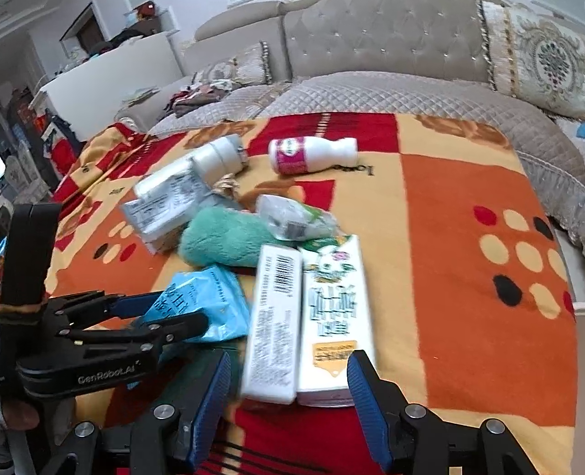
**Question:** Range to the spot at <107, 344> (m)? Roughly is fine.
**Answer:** 0.13 meters

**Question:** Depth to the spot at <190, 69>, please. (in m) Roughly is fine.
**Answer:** 1.82 meters

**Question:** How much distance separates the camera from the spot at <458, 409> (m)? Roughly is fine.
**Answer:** 0.13 meters

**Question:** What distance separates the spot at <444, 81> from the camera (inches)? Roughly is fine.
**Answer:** 40 inches

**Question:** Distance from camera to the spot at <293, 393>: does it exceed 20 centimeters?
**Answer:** no

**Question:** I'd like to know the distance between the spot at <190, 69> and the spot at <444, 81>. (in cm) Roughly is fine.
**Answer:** 177 centimeters

